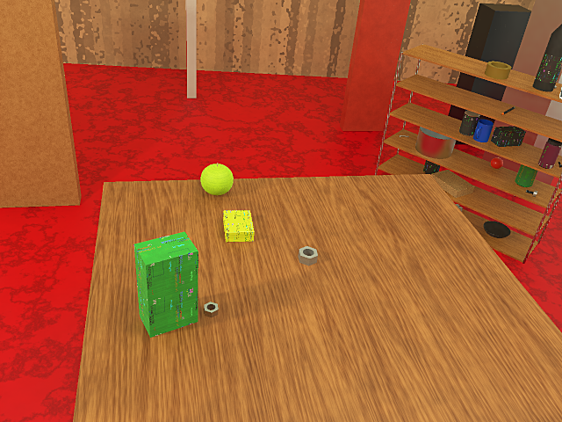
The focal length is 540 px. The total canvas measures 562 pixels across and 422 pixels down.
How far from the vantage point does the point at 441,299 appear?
1.120 metres

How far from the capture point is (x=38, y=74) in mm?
2364

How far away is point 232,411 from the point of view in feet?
2.804

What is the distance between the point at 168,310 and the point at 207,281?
16.1cm

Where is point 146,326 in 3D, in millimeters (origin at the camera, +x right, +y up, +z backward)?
(-243, -208, -973)

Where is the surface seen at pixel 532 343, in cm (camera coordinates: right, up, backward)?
(48.4, -25.4, -103.8)

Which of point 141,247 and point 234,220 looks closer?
point 141,247

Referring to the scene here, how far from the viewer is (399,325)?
1045mm

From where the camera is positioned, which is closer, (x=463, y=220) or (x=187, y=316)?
(x=187, y=316)

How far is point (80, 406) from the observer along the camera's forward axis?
32.95 inches

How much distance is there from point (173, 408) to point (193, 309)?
7.36 inches

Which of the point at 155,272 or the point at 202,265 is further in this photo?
the point at 202,265

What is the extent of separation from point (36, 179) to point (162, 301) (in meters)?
2.002

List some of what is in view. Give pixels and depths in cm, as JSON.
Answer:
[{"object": "box", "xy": [167, 282], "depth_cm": 91.4}, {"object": "nut", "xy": [307, 256], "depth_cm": 116.6}]

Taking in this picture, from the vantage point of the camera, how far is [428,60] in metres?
2.613

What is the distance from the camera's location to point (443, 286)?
3.791ft

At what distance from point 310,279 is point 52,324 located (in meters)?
1.383

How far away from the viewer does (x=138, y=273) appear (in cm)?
93.4
